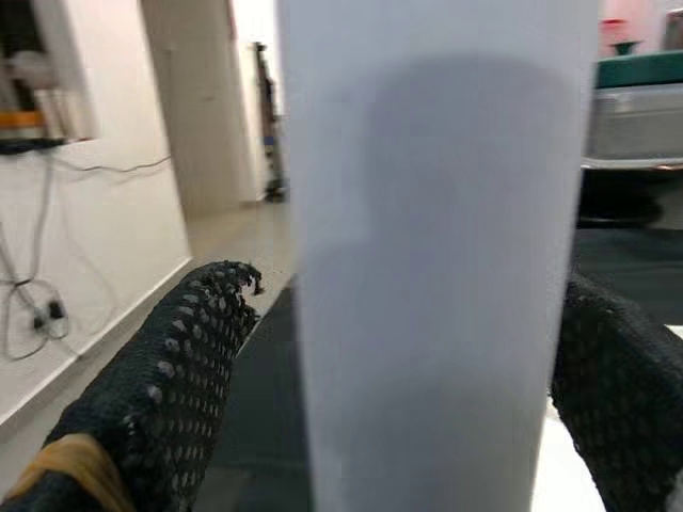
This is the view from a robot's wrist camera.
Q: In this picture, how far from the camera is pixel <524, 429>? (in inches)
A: Depth: 2.4 in.
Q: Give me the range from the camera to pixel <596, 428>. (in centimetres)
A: 7.0 cm from the camera.
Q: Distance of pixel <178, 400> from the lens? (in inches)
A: About 2.5 in.
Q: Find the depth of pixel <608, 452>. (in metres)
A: Roughly 0.067 m from the viewpoint.
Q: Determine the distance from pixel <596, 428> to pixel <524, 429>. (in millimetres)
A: About 17 mm, straight-line.
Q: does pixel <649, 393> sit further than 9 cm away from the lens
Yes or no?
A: no
